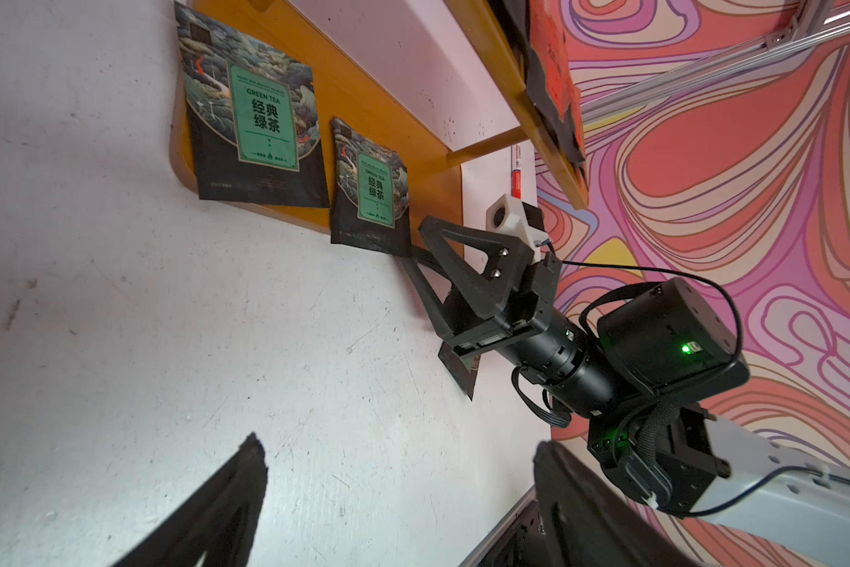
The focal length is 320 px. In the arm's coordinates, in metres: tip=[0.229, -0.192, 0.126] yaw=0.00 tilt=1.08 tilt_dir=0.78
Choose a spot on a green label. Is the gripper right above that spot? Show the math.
Green label: pixel (261, 97)
Spot straight below the gripper: (222, 414)
Offset right in the picture ≈ -0.004 m
Offset up in the picture ≈ 0.163 m
Picture right, in the arm's axes = (cos(yaw), sin(yaw)) = (cos(0.00), sin(0.00)) = (1.000, 0.000)
Picture up, in the arm's axes = (-sin(yaw), cos(yaw)) = (0.000, 1.000)
Move = offset right × picture right + offset up × picture up = -0.004 × (1.000, 0.000) + 0.163 × (0.000, 1.000) = (-0.004, 0.163) m
New position = tip + move = (0.229, -0.192) + (-0.004, 0.163) = (0.225, -0.029) m
Distance to move = √((-0.004)² + 0.163²) = 0.163 m
Lined up (within 0.02 m)? 0.163 ≥ 0.02, so no
